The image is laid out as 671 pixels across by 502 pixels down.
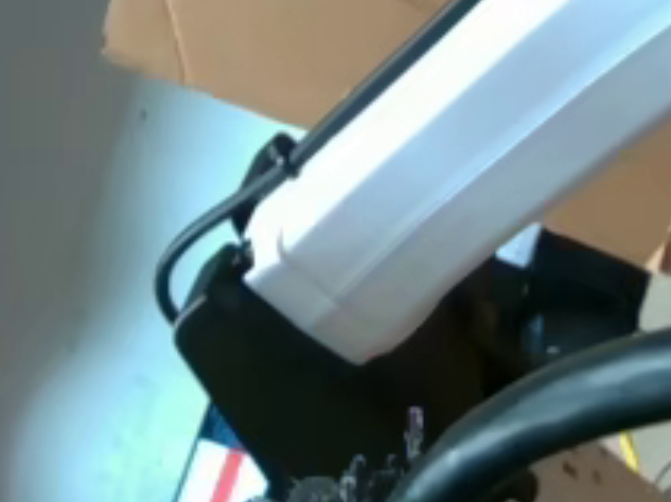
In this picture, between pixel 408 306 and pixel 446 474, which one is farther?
pixel 408 306

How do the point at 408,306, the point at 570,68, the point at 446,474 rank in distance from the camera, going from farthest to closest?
1. the point at 408,306
2. the point at 570,68
3. the point at 446,474

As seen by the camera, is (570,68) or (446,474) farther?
(570,68)

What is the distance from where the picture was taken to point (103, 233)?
4436mm

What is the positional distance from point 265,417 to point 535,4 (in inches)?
6.10

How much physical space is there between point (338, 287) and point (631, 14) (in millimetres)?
122

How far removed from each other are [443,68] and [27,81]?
4231mm

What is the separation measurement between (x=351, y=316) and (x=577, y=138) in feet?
0.30

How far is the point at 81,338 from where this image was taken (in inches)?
181.94

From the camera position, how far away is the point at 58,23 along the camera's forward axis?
416.9cm

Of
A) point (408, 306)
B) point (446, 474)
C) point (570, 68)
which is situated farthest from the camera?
point (408, 306)

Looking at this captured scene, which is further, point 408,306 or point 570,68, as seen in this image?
point 408,306

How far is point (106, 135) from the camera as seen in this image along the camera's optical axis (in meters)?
4.28

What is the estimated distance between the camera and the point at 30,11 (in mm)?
4173

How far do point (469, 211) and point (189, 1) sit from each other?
0.74 meters

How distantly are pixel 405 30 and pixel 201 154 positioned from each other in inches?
132.76

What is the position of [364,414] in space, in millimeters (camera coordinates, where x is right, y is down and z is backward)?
(10, 51, -331)

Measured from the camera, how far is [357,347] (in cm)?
32.6

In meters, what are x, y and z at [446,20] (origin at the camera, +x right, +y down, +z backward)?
(0.032, -0.065, -0.283)

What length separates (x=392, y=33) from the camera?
0.95 meters

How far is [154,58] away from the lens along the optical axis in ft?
3.28

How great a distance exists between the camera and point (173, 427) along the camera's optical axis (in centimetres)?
469.9

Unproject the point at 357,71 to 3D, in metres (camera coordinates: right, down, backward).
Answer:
(0.023, -0.171, -0.968)
